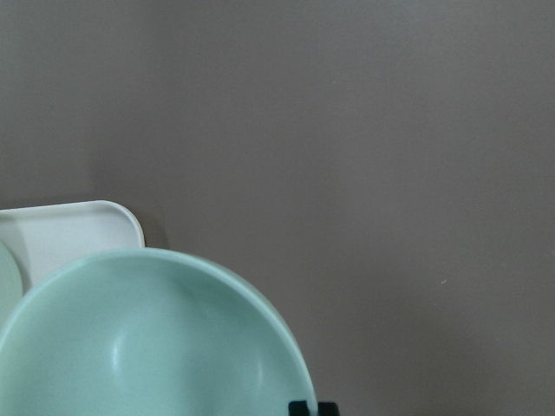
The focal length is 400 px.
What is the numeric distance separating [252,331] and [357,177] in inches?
5.94

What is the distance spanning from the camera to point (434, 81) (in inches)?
11.53

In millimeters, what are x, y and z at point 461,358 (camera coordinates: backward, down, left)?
(-302, 115, -138)

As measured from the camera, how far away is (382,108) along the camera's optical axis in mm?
300

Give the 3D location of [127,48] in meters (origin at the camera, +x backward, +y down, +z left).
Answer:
(-0.333, -0.131, 0.126)

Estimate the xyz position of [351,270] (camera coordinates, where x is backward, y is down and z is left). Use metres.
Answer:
(-0.313, 0.050, -0.057)

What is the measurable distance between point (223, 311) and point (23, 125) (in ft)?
0.90

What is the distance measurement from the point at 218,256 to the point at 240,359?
132 millimetres

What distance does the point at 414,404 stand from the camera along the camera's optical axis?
31.1 centimetres

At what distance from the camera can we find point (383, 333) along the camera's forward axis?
0.31 m

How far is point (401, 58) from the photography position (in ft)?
0.97

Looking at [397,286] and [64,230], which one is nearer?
[397,286]

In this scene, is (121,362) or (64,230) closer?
(121,362)

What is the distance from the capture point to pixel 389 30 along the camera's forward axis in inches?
11.65

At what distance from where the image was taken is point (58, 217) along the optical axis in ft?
1.16

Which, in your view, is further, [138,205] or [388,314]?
[138,205]

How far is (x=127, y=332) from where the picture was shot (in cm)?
20.6

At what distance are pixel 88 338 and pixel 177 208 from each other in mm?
149

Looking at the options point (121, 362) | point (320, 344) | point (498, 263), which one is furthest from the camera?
point (320, 344)

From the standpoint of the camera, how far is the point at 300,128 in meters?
0.31

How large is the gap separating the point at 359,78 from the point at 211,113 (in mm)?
119

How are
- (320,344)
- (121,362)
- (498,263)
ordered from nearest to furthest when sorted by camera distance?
(121,362) → (498,263) → (320,344)

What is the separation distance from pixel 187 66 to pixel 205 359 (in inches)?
8.99
